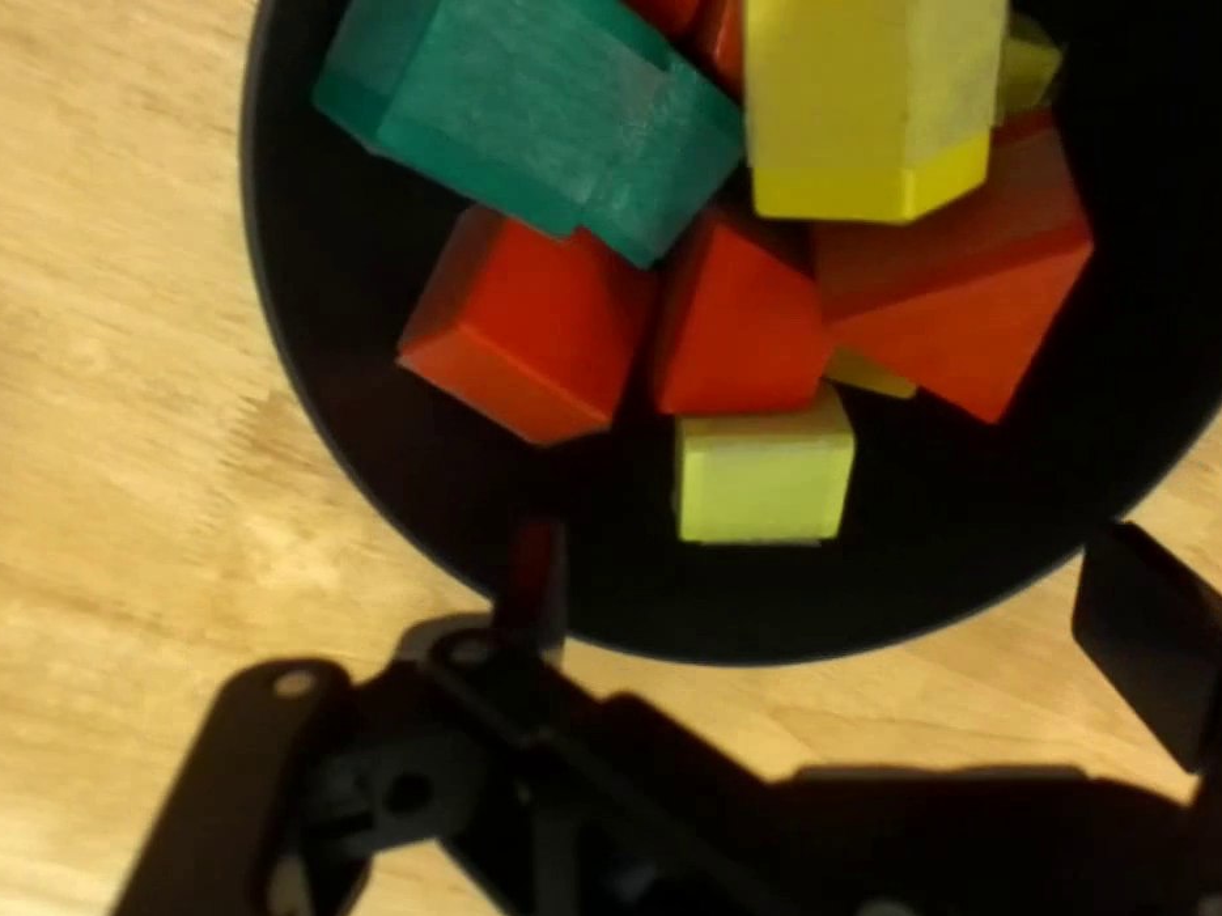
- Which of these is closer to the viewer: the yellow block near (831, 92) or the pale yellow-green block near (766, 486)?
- The yellow block.
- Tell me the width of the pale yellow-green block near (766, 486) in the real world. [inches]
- 1.4 inches.
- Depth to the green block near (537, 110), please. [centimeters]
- 16.0 centimeters.
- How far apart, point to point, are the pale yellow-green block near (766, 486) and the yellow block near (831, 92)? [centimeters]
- 7.7 centimeters.
